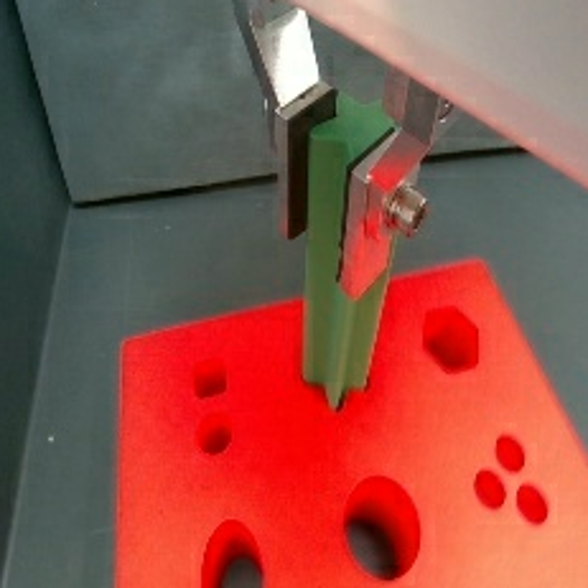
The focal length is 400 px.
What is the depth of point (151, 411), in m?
0.210
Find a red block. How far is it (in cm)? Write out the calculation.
Position in the image: (502, 530)
Edges: (120, 454), (584, 454)
Size in pixels = 584 - 120 = 464 px
Actual size ≈ 23.9 cm
Distance = focal length · actual size / size in pixels = 400 · 23.9 / 464 = 20.6 cm
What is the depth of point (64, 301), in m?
0.308
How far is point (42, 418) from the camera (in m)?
0.262
